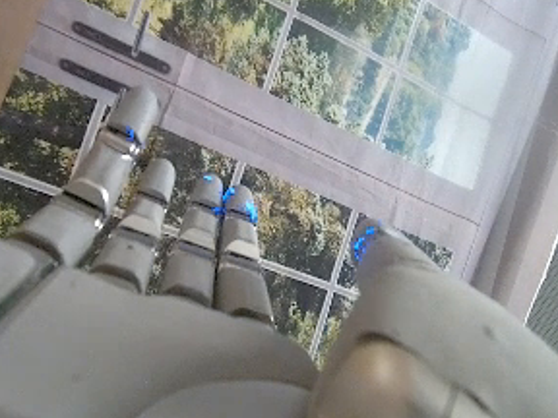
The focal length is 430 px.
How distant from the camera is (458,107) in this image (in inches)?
28.47

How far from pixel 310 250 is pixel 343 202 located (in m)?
0.085

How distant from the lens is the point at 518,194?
2.555 ft

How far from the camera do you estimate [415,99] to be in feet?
2.275

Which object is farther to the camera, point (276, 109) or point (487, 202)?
point (487, 202)

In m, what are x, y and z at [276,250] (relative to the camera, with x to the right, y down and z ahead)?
(-0.006, 0.055, 0.626)

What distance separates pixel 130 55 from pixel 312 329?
0.438m

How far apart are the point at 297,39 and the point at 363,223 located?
27.1 centimetres

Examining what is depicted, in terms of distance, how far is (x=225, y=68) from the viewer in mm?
580

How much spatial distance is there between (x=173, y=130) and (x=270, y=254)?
210 millimetres

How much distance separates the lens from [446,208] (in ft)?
2.392

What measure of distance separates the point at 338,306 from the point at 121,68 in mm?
438

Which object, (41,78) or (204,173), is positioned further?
(204,173)

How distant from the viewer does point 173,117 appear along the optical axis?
55.6 centimetres

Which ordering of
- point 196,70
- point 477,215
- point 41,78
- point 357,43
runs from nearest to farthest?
point 41,78, point 196,70, point 357,43, point 477,215

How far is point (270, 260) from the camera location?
0.623m

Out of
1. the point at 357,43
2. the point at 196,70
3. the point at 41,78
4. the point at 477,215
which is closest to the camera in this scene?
the point at 41,78

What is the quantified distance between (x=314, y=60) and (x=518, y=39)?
38.1 centimetres

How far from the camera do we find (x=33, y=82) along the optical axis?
1.612 ft

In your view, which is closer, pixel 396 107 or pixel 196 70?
pixel 196 70

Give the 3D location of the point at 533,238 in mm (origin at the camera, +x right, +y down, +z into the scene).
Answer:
(428, 46, 768)

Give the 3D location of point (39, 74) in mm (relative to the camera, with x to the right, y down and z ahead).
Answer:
(-286, -149, 494)

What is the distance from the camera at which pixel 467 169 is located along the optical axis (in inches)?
29.10
